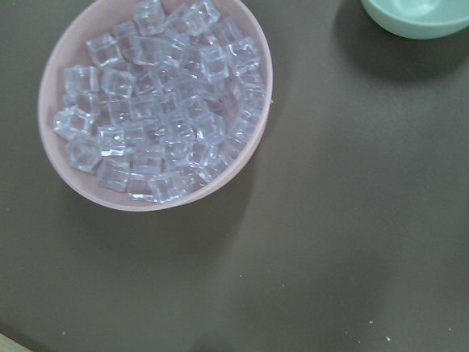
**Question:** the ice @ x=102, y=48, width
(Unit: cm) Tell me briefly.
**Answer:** To grasp the ice @ x=102, y=48, the gripper must open about 2.7 centimeters.

